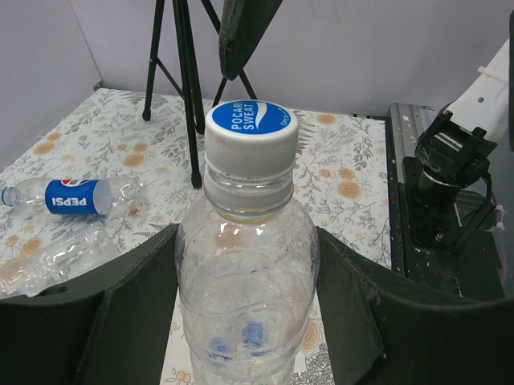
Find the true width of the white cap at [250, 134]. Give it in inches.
I'd say 1.1 in.
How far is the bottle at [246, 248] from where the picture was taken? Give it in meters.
0.110 m, roughly.
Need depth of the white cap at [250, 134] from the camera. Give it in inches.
The depth is 3.6 in.
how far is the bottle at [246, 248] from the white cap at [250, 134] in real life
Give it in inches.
Straight line: 1.6 in.
